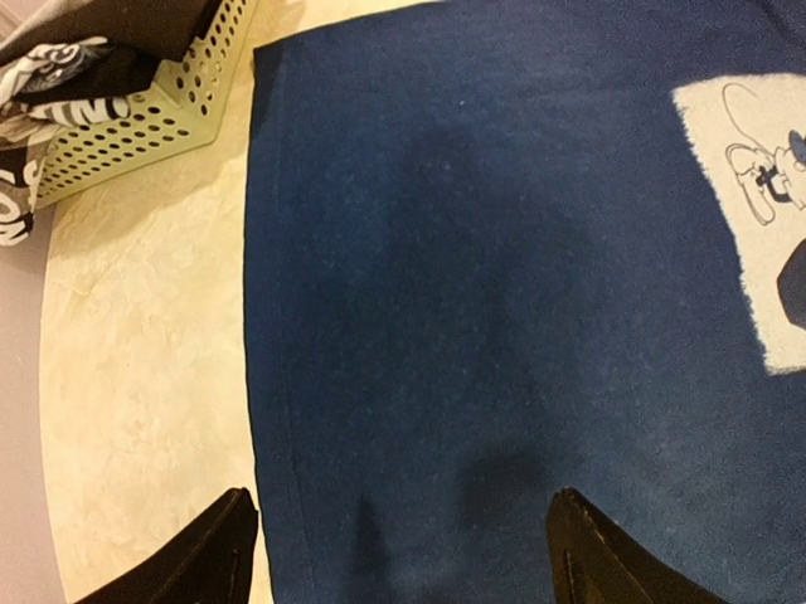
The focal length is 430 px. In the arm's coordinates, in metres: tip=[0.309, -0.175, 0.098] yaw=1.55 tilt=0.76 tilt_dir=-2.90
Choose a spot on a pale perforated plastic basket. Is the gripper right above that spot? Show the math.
Pale perforated plastic basket: at (174, 118)
Where the gripper would land: (451, 473)
Gap right in the picture ≈ -0.170 m
Gap up in the picture ≈ 0.206 m
Picture right, in the arm's axes = (cos(yaw), sin(yaw)) = (cos(1.55), sin(1.55)) = (0.021, 1.000)
Picture up, in the arm's axes = (-sin(yaw), cos(yaw)) = (-1.000, 0.021)
Move = gap right × picture right + gap up × picture up = -0.170 × (0.021, 1.000) + 0.206 × (-1.000, 0.021) = (-0.210, -0.166) m
Goal = tip + move = (0.309, -0.175) + (-0.210, -0.166) = (0.099, -0.341) m
Length of the move = √((-0.210)² + (-0.166)²) = 0.268 m
Lined up (within 0.02 m)? 0.268 ≥ 0.02, so no
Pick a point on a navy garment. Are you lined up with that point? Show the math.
Navy garment: at (499, 315)
Where the gripper would land: (451, 473)
Gap right in the picture ≈ 0.022 m
Gap up in the picture ≈ 0.072 m
Picture right, in the arm's axes = (cos(yaw), sin(yaw)) = (cos(1.55), sin(1.55)) = (0.021, 1.000)
Picture up, in the arm's axes = (-sin(yaw), cos(yaw)) = (-1.000, 0.021)
Move = gap right × picture right + gap up × picture up = 0.022 × (0.021, 1.000) + 0.072 × (-1.000, 0.021) = (-0.072, 0.024) m
Goal = tip + move = (0.309, -0.175) + (-0.072, 0.024) = (0.237, -0.151) m
Length of the move = √((-0.072)² + 0.024²) = 0.076 m
Lined up (within 0.02 m)? 0.076 ≥ 0.02, so no
